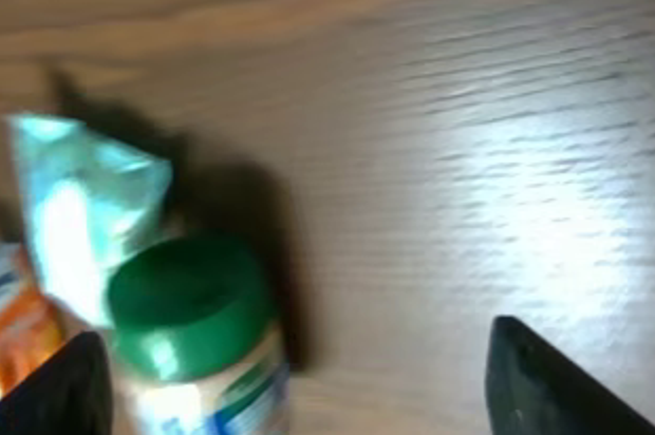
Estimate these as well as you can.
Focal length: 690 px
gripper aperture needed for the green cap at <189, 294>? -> 6.1 cm
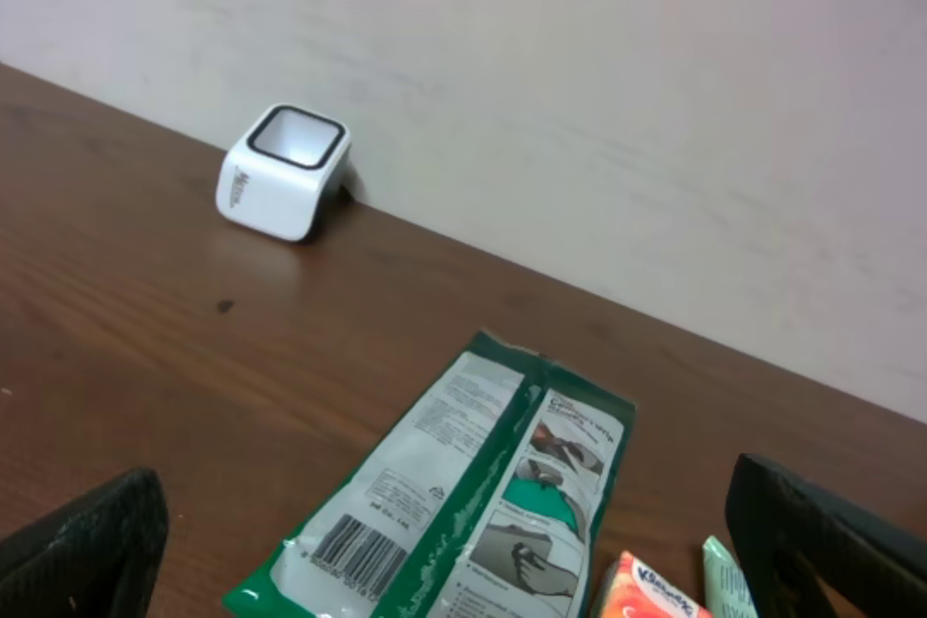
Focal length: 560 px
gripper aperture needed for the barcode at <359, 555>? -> 3.6 cm
